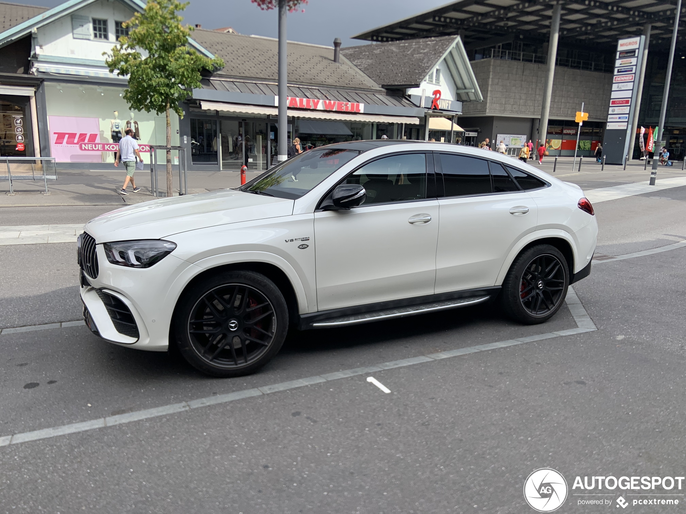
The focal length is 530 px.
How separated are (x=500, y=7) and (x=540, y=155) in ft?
52.9

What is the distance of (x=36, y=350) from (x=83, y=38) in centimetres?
2212

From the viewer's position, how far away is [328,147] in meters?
4.96

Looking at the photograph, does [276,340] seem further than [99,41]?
No

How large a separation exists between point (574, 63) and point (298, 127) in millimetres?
42128

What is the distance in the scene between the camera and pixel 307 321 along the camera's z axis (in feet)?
13.1

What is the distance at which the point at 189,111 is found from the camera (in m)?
24.2

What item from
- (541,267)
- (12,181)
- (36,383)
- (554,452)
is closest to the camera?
(554,452)

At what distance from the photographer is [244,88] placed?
2430 cm

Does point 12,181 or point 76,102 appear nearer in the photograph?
point 12,181

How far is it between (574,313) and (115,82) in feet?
74.6

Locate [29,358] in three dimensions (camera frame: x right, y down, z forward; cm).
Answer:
(-242, 79, 411)

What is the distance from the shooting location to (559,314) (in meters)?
5.53

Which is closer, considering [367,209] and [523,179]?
[367,209]

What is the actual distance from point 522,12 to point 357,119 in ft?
91.5

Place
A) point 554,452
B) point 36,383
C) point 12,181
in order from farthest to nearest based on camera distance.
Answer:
1. point 12,181
2. point 36,383
3. point 554,452

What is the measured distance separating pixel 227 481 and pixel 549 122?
191 ft

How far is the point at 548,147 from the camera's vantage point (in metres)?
54.0

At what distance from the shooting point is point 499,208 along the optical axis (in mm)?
4742

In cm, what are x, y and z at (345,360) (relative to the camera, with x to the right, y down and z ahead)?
(2, 82, 422)

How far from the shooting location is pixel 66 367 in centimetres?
396

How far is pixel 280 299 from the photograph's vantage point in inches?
150

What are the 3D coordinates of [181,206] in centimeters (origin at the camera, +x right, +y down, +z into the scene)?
(-125, -39, 413)
